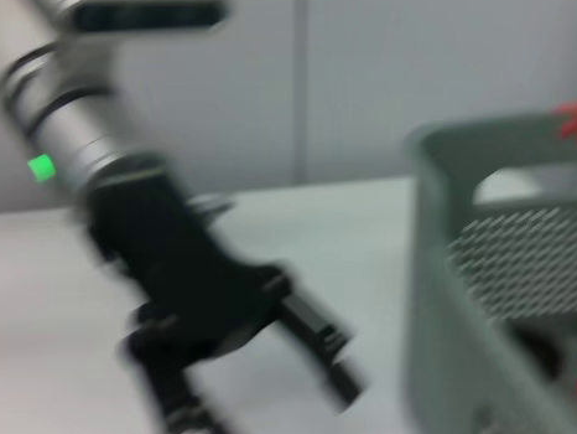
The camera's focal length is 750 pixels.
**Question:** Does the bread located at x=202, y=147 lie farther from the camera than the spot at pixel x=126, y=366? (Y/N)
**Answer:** bread not visible

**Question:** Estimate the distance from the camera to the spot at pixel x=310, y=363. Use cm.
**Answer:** about 53.2 centimetres

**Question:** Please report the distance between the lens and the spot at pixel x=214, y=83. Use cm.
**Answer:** about 74.7 centimetres

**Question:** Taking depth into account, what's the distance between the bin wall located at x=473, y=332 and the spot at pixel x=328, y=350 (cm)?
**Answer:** about 8.2 centimetres

